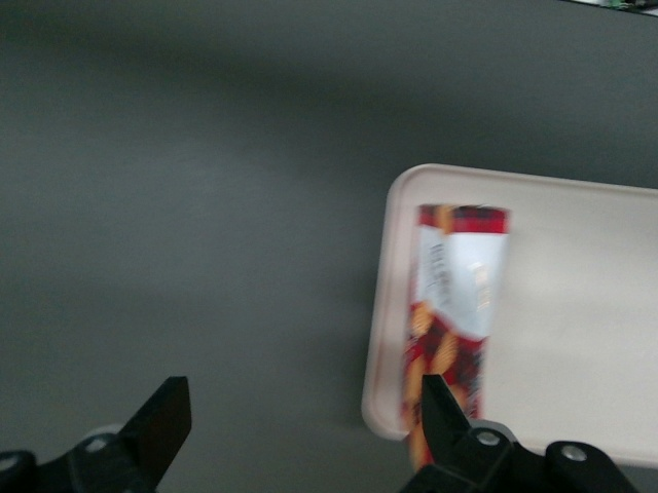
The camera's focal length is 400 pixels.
Report the depth value at the tray at <576, 339>. I need it in mm. Roughly is fine. Tell me briefly. -> 387mm, roughly.
I want to know how far point <307, 101> is from the camera. I need it in mm. Roughly is fine. Answer in a sentence. -> The camera is 376mm from point <307, 101>.
